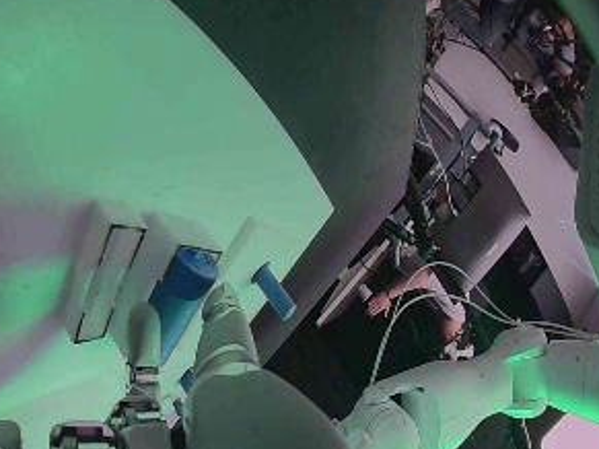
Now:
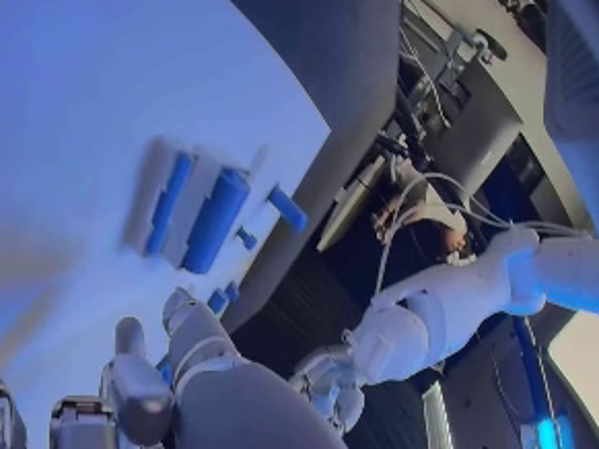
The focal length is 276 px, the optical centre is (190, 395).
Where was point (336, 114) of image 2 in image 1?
[342, 194]
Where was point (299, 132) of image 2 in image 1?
[298, 209]
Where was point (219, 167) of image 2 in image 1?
[175, 246]
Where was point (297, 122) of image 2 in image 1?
[294, 197]
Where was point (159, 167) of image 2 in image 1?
[93, 243]
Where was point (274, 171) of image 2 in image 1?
[264, 249]
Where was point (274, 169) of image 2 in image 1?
[264, 247]
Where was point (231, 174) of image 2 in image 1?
[194, 253]
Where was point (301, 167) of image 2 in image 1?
[298, 246]
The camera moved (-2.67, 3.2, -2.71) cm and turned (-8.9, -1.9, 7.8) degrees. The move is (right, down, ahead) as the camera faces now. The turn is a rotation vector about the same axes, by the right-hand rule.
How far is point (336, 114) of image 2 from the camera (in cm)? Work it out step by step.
In image 1: (342, 194)
Lens distortion: too large to triangulate
Depth by eye: about 23.3 cm
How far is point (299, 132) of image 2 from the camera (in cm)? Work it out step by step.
In image 1: (298, 209)
Lens distortion: too large to triangulate
Depth by eye: about 20.3 cm
